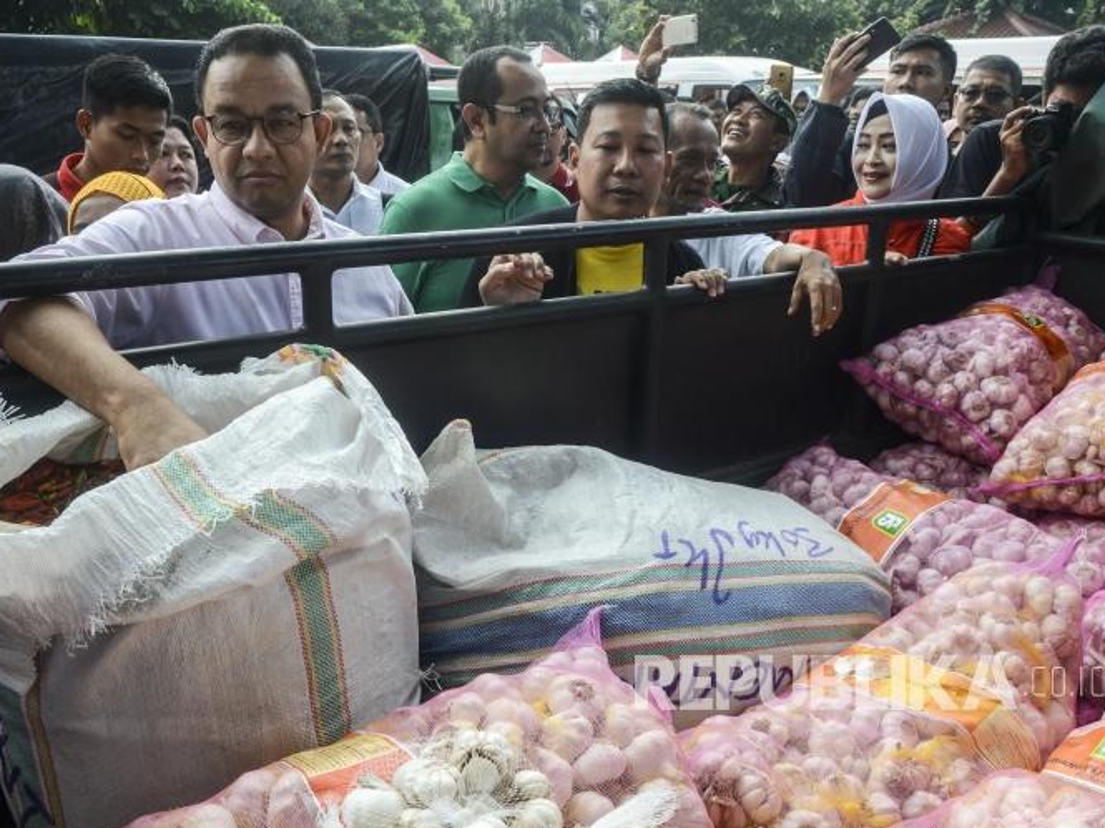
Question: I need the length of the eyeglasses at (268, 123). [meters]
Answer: Roughly 0.140 m.

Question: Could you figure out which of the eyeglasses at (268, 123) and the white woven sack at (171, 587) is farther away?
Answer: That's the eyeglasses.

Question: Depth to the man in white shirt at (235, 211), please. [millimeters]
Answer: It's roughly 1664 mm from the lens.

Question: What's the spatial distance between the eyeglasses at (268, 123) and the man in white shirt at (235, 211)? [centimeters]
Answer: Approximately 12.0 cm.

